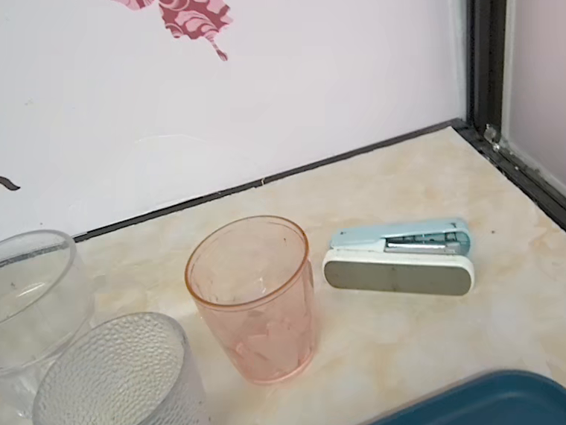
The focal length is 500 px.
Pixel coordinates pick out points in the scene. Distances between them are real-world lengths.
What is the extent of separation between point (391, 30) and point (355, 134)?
0.357 ft

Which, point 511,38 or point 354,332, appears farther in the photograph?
point 511,38

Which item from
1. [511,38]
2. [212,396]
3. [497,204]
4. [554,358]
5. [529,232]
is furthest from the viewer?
[511,38]

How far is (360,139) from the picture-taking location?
556 millimetres

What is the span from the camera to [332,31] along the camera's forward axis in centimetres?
49.9

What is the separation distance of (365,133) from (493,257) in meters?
0.231

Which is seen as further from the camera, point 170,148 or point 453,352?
point 170,148

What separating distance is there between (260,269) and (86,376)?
119mm

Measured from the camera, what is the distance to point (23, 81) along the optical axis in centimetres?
47.5

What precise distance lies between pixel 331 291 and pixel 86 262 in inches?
9.31

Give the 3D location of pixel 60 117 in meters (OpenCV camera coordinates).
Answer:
(-0.205, -0.084, 0.493)

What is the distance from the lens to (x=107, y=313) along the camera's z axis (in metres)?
0.419

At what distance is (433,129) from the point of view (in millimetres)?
562

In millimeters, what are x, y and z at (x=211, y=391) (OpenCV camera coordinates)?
(-44, 108, 335)

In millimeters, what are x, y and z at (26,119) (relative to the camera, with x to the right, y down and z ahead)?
(-234, -81, 490)

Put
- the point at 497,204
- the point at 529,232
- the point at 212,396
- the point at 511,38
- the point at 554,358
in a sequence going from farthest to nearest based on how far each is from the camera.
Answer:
1. the point at 511,38
2. the point at 497,204
3. the point at 529,232
4. the point at 212,396
5. the point at 554,358

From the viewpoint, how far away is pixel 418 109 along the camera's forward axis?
0.555m

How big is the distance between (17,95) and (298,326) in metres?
0.344

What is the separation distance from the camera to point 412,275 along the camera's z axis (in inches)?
13.63

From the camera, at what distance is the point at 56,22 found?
459 millimetres

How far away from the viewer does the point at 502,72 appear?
513 millimetres

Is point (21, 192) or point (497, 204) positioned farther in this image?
point (21, 192)

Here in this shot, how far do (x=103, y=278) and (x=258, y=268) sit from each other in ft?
0.583
